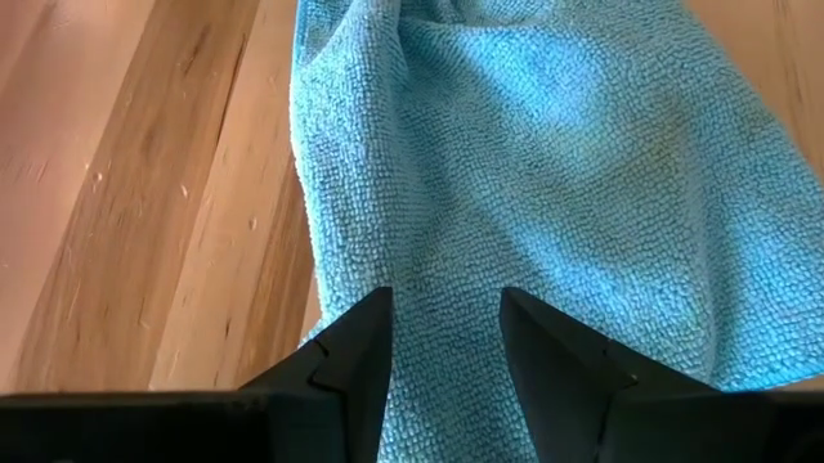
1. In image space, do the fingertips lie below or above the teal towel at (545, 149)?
below
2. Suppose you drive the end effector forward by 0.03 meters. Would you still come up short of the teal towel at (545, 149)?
yes
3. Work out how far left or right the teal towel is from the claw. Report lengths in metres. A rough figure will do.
0.04 meters to the right
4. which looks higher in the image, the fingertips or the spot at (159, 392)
the fingertips
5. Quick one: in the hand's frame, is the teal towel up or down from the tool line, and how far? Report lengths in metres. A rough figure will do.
0.03 meters up
